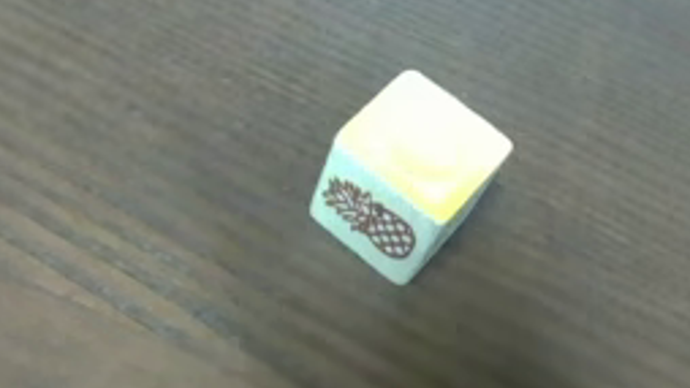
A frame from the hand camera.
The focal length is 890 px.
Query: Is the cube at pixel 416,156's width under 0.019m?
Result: No.
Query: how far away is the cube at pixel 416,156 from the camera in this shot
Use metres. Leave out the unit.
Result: 0.184
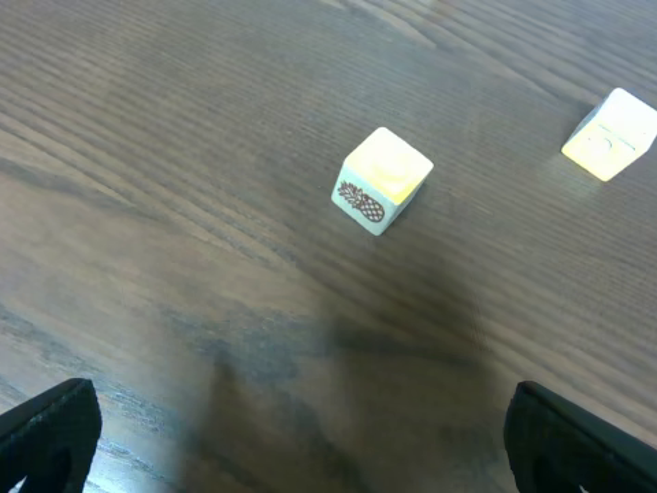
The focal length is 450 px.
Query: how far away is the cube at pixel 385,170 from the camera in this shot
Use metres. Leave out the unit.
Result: 0.184
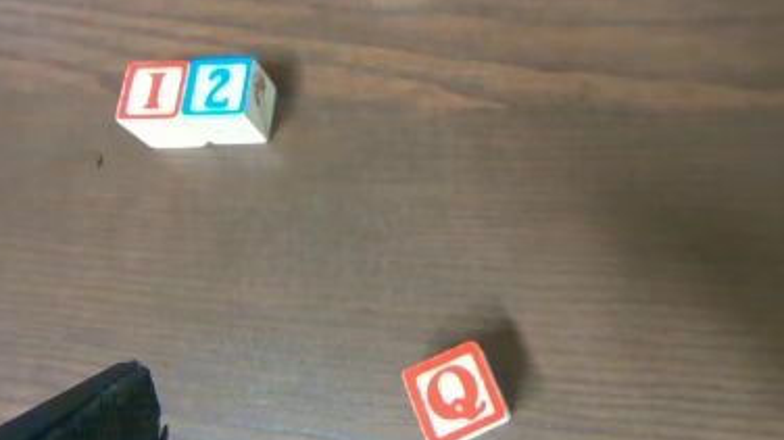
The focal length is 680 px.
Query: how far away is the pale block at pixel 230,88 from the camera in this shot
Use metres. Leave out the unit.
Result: 0.298
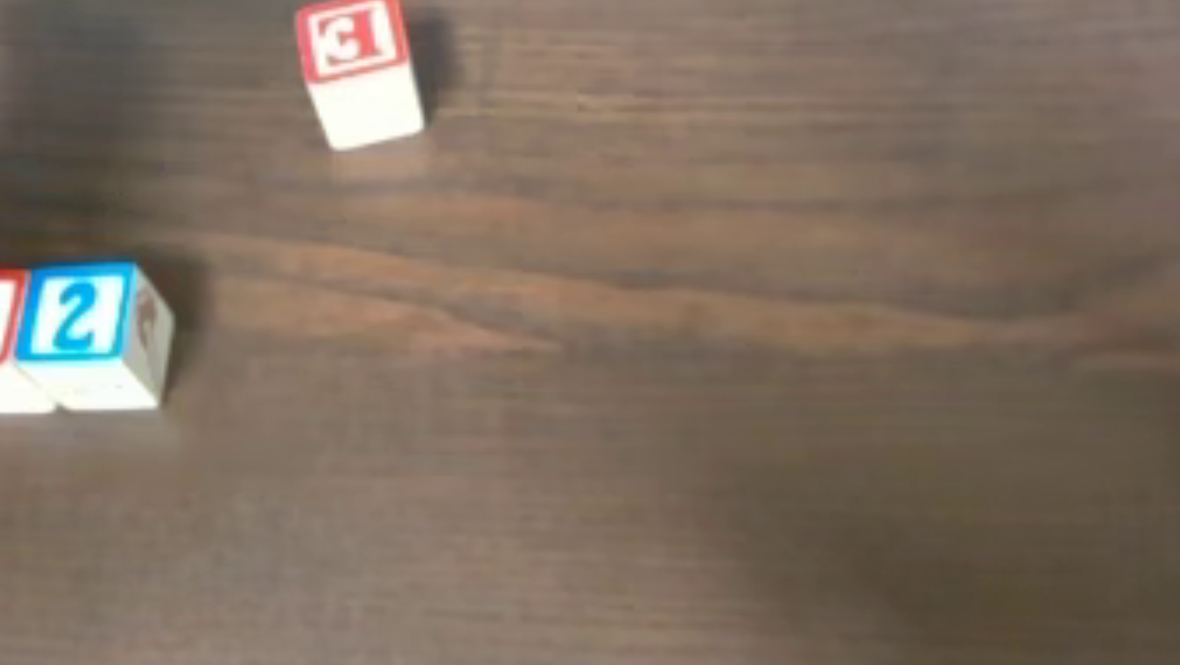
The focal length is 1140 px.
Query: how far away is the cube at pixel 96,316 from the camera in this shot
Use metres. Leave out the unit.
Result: 0.298
